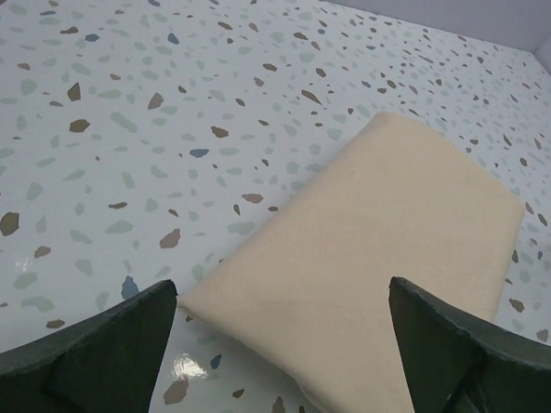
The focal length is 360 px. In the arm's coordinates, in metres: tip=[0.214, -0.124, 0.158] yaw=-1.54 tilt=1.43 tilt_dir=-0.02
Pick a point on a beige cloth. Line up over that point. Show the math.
Beige cloth: pixel (401, 205)
Going straight down, the gripper lands at: (245, 342)
Gap right in the picture: about 0.129 m
Gap up in the picture: about 0.130 m
Picture right, in the arm's axes = (cos(yaw), sin(yaw)) = (cos(-1.54), sin(-1.54)) = (0.031, -1.000)
Picture up, in the arm's axes = (-sin(yaw), cos(yaw)) = (1.000, 0.031)
Move = gap right * picture right + gap up * picture up = 0.129 * (0.031, -1.000) + 0.130 * (1.000, 0.031) = (0.134, -0.125) m
Goal = tip + move = (0.214, -0.124) + (0.134, -0.125) = (0.348, -0.249) m
Length of the move = sqrt(0.134^2 + (-0.125)^2) = 0.183 m
Lined up already (within 0.02 m)? 0.183 >= 0.02, so no
